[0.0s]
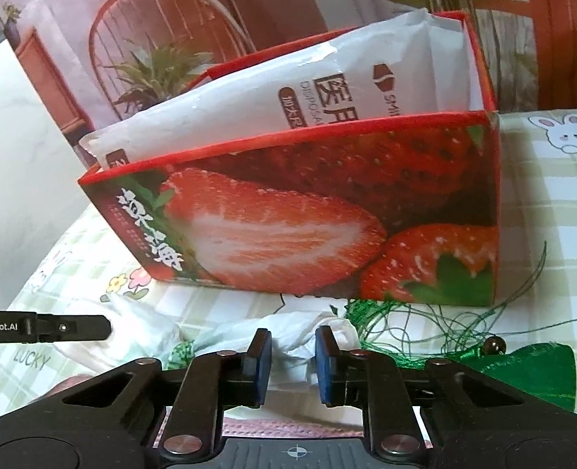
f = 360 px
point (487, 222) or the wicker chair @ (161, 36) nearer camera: Point (487, 222)
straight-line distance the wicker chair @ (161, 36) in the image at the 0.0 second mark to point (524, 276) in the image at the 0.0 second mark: 61.0 centimetres
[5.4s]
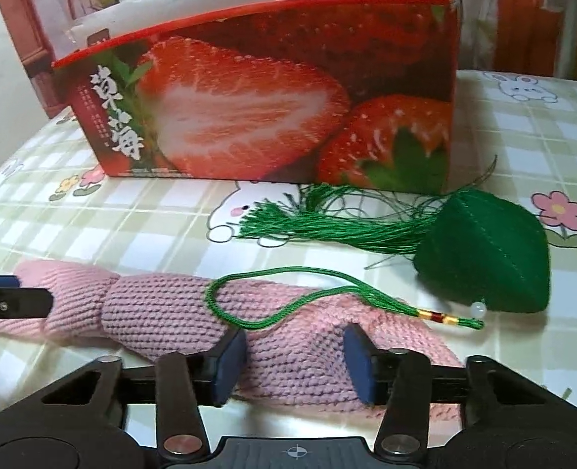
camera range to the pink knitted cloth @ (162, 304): 15.7 centimetres
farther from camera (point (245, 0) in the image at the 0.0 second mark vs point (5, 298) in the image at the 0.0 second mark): Point (5, 298) in the image at the 0.0 second mark
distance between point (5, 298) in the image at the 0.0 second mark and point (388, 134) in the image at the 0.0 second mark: 133.5 centimetres
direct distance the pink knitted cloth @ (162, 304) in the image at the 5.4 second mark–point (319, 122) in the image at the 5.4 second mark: 14.1 centimetres
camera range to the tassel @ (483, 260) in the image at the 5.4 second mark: 14.2 centimetres
